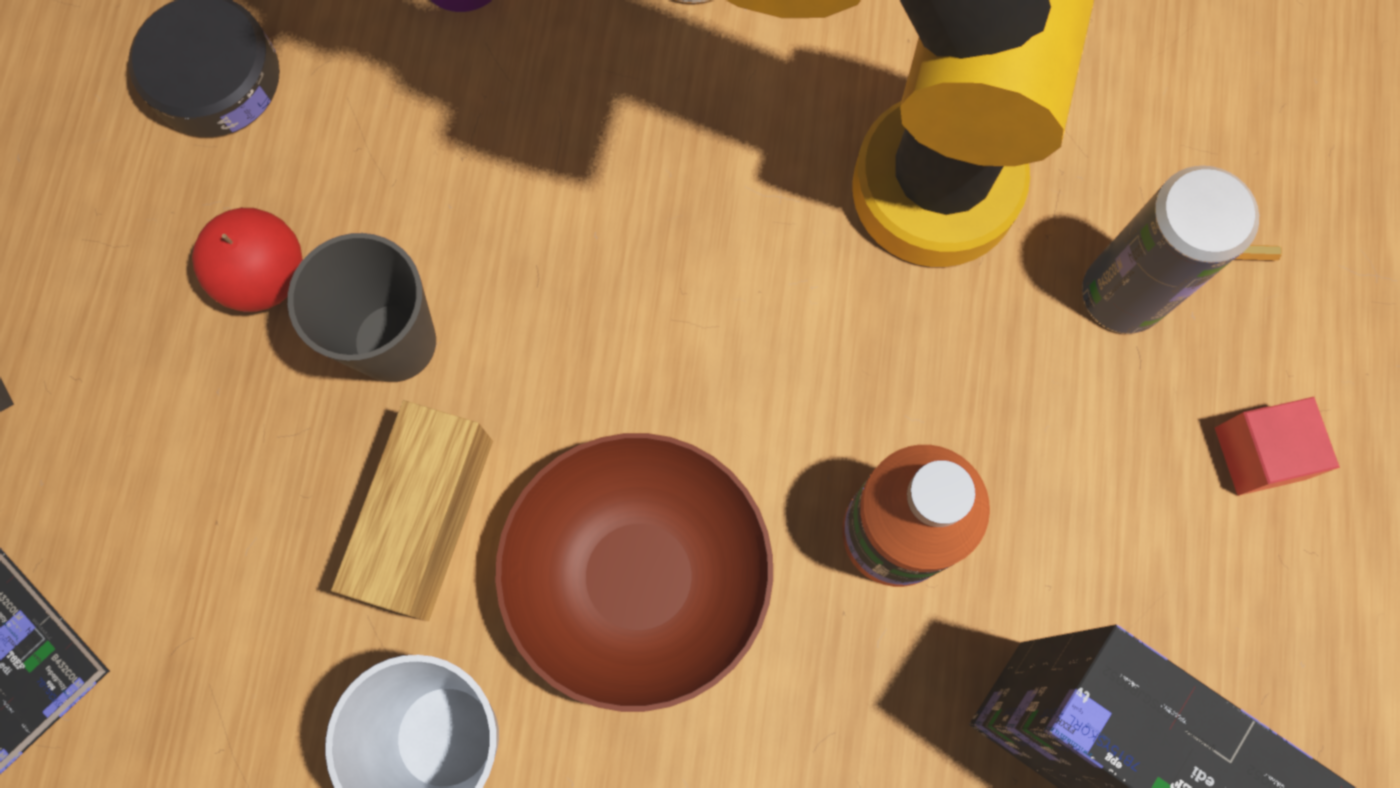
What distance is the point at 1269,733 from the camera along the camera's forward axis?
1.737 ft

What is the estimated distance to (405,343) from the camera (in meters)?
0.668

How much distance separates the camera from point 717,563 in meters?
0.706

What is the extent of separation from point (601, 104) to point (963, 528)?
1.205 ft

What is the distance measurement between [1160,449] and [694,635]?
11.78 inches

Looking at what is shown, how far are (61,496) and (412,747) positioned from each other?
26.0 cm

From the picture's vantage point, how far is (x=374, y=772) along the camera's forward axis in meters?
0.643

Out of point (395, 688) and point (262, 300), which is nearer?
point (395, 688)

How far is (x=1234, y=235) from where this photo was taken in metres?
0.622

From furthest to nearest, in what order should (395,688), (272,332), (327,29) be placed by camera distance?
1. (327,29)
2. (272,332)
3. (395,688)

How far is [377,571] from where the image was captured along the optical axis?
2.176 feet

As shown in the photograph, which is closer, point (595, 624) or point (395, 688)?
point (395, 688)

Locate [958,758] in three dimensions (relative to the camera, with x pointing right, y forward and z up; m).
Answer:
(0.145, 0.688, -0.205)

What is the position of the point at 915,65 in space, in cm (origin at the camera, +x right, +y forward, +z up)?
(10.4, 59.3, 15.9)

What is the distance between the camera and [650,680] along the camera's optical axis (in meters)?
0.678

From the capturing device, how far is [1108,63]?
79.3cm

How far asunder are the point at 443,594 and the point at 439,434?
0.323 ft

